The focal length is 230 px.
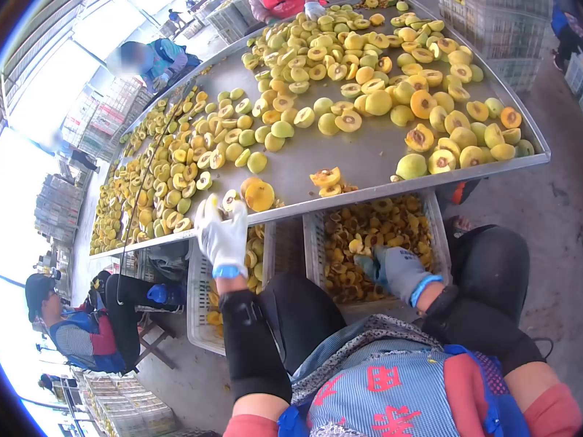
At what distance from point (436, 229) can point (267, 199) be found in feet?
1.373

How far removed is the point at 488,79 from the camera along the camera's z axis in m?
0.332

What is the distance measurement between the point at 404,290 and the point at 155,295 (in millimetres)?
1025

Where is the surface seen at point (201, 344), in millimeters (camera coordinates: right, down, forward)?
(-336, 456, 676)

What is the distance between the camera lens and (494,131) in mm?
274

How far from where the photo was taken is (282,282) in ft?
1.497

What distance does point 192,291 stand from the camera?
75.8cm

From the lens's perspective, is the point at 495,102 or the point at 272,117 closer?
the point at 495,102

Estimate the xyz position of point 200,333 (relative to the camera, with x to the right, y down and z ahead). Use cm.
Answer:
(-36.1, 44.2, 73.6)

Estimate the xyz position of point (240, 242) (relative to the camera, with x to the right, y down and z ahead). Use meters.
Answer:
(-0.090, 0.042, 0.385)

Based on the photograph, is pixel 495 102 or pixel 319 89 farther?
pixel 319 89

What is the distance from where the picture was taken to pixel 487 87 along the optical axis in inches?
13.82

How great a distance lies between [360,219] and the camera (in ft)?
2.169

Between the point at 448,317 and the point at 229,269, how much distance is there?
353 millimetres

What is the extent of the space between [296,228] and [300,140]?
1.138 feet

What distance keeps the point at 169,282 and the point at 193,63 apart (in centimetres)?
155.0

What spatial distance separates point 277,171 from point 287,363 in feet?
1.495

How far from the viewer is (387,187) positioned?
365 mm

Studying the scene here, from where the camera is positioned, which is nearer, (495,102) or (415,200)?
(495,102)

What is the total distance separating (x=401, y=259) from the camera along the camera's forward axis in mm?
343

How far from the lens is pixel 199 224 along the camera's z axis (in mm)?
414
